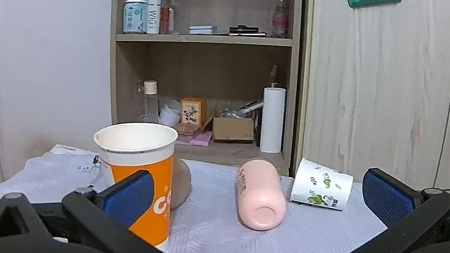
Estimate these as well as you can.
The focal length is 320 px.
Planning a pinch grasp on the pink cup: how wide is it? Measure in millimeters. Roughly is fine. 61mm
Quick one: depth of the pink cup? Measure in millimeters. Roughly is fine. 388mm
